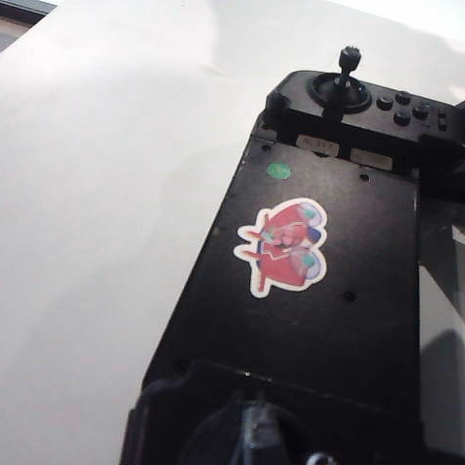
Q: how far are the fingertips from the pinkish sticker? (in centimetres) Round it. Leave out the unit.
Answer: 8
